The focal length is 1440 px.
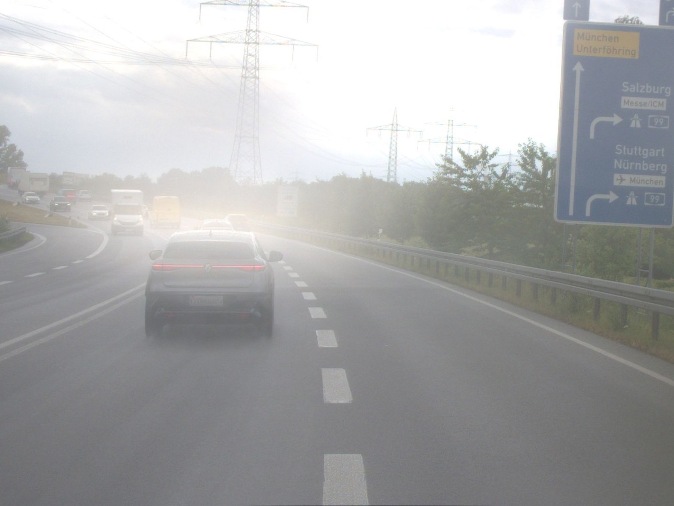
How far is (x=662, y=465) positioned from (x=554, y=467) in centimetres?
71

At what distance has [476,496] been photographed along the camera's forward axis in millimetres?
8292

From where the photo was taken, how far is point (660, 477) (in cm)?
908

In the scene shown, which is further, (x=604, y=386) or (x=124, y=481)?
(x=604, y=386)

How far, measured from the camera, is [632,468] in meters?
9.31

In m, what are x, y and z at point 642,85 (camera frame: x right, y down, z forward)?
(6.98, -3.81, 32.92)

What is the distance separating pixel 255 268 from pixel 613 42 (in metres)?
16.6

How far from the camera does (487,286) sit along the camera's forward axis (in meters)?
36.0

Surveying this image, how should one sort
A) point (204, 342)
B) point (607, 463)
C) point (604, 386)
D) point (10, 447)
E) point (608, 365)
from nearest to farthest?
point (607, 463)
point (10, 447)
point (604, 386)
point (608, 365)
point (204, 342)

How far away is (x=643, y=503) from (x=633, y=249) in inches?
1581

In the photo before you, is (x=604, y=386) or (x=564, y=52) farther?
(x=564, y=52)

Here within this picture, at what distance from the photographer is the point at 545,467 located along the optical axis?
30.8 feet

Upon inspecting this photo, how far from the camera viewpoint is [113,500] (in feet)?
26.6

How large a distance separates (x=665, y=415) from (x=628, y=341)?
8012 millimetres

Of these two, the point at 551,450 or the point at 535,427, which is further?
the point at 535,427

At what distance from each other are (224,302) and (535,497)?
34.8ft

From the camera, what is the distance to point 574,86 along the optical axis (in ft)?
108

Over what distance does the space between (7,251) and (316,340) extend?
44.3 metres

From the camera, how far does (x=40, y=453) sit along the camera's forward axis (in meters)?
9.97

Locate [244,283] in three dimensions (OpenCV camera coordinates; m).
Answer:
(-1.20, 0.39, 18.77)

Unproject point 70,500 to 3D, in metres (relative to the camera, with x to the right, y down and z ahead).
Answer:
(-1.51, 1.39, 8.22)

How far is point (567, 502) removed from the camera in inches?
319

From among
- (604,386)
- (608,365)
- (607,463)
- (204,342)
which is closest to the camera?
(607,463)
